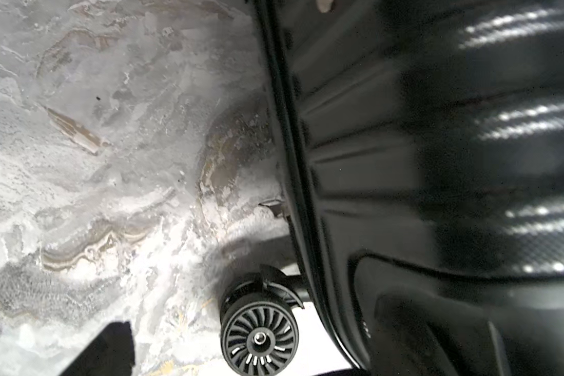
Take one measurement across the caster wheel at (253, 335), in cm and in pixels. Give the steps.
Real span ≈ 5.3 cm
Opposite edges: (220, 335), (297, 335)
Apparent span = 297 - 220 = 77 px
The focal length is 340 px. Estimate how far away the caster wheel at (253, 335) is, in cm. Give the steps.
Depth = focal length · real span / apparent span = 340 · 5.3 / 77 = 23.4 cm
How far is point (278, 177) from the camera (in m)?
0.281
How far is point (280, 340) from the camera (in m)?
0.236
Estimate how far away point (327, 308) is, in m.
0.156
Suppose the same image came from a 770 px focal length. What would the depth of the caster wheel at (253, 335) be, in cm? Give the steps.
Depth = focal length · real span / apparent span = 770 · 5.3 / 77 = 53.0 cm
